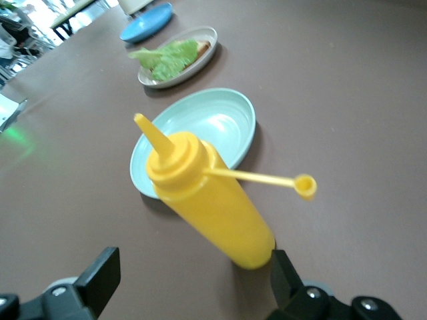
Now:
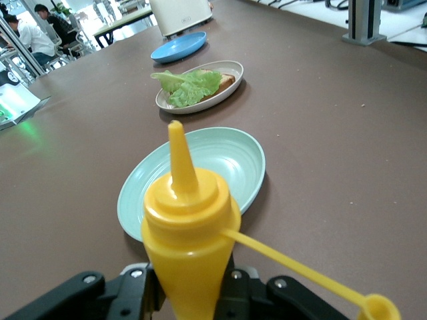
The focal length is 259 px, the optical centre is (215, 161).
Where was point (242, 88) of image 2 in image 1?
[219, 51]
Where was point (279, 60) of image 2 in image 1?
[248, 18]
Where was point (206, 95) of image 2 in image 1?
[187, 64]
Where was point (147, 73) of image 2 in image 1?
[122, 55]
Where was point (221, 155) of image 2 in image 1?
[214, 115]
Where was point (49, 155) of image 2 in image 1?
[47, 152]
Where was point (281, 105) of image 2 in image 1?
[259, 60]
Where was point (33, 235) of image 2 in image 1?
[58, 221]
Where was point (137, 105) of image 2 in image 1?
[121, 87]
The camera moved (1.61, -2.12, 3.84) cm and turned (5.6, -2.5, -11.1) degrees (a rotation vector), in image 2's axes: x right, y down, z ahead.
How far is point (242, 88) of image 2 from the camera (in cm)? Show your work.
Match in image 1: (219, 51)
Lens distortion: small
With the camera's turn undone = (219, 51) rotated by (-5.6, 2.5, 11.1) degrees = (248, 83)
Disparity in x = 248 − 242 = 6 px, too small to triangulate
Estimated depth ≈ 52.3 cm
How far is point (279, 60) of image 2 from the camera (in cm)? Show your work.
Match in image 1: (248, 18)
Lens distortion: small
With the camera's turn undone = (248, 18) rotated by (-5.6, 2.5, 11.1) degrees = (281, 58)
Disparity in x = 281 − 279 = 2 px, too small to triangulate
Estimated depth ≈ 56.5 cm
